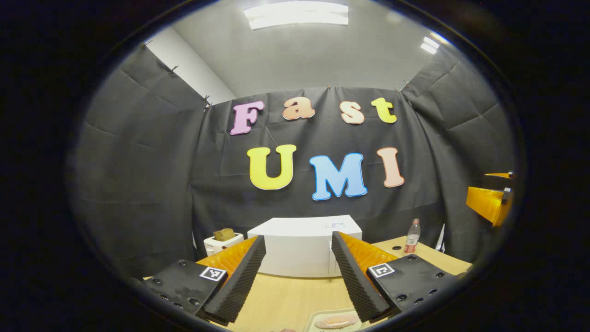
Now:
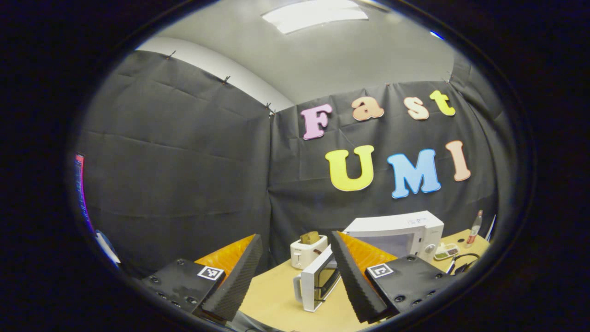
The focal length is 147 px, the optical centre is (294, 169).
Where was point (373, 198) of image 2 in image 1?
[293, 198]
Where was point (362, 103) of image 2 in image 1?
[295, 103]
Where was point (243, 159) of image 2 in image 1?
[168, 150]
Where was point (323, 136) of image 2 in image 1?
[249, 132]
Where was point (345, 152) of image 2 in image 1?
[267, 150]
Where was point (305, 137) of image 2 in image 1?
[232, 132]
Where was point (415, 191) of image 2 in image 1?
[337, 194]
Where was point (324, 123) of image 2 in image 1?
[253, 120]
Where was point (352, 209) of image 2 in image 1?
[271, 208]
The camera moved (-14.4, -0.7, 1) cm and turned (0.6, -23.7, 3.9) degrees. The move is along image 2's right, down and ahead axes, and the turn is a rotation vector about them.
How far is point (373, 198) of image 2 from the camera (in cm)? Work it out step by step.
Same point in image 1: (293, 198)
Lens distortion: too large to triangulate
Estimated depth ≈ 84.9 cm
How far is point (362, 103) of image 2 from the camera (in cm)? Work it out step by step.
Same point in image 1: (295, 103)
Lens distortion: too large to triangulate
Estimated depth ≈ 105.4 cm
